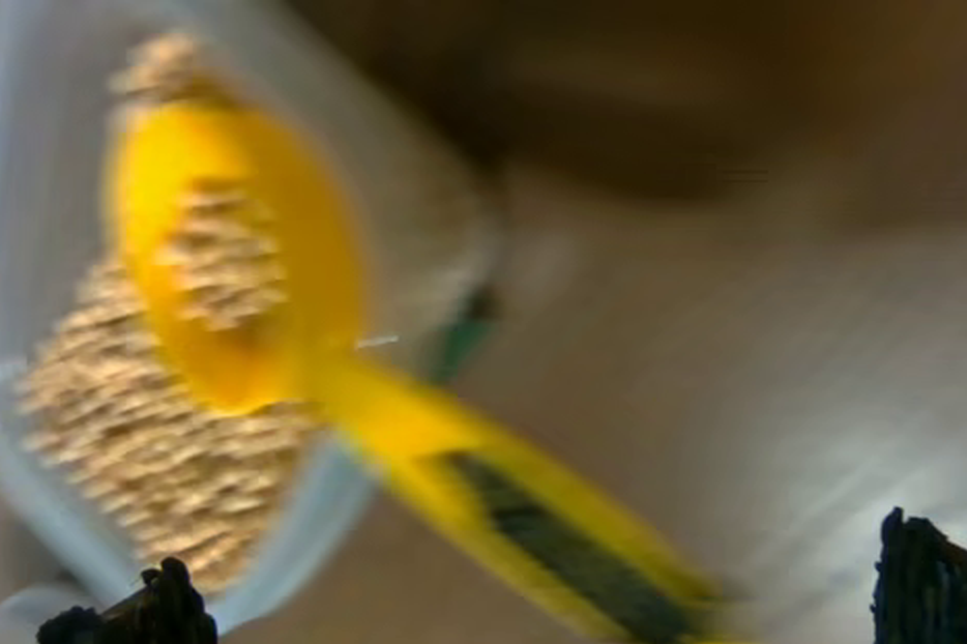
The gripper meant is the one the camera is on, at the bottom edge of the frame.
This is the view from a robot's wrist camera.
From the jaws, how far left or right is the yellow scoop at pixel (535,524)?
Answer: 0.3 cm right
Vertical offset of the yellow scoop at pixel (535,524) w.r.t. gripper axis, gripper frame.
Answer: 0.5 cm up
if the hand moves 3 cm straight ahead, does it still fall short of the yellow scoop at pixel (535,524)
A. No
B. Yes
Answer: A
